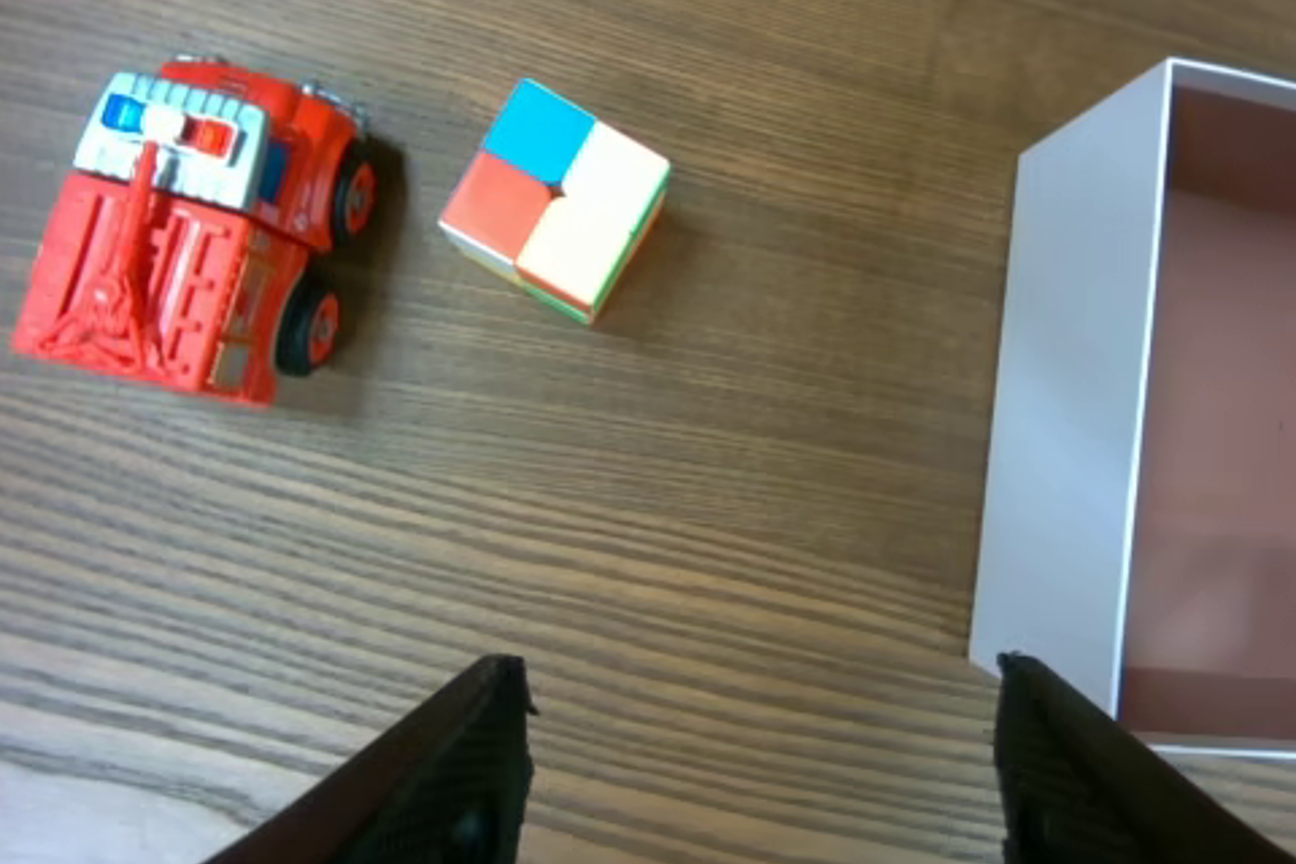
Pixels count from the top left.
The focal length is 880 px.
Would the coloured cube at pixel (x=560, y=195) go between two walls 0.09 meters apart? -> Yep
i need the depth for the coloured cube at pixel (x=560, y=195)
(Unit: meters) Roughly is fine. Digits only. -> 0.25
